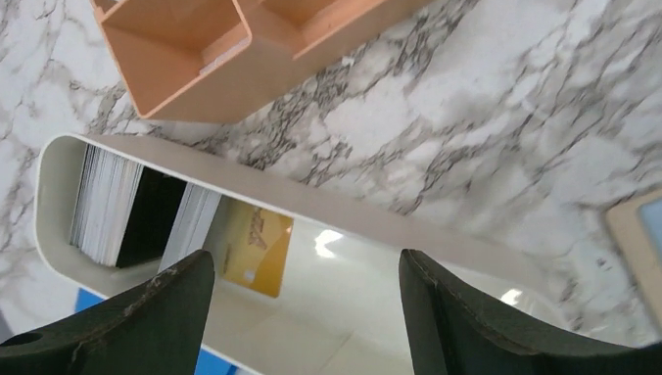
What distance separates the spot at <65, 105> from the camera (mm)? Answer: Roughly 382 millimetres.
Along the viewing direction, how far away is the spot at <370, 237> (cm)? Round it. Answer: Roughly 22 centimetres.
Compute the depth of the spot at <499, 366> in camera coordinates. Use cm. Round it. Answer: Roughly 7 centimetres.
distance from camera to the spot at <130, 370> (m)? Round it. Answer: Roughly 0.08 metres.
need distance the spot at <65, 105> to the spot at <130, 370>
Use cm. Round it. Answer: Roughly 38 centimetres.
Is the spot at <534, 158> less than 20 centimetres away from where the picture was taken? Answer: No.
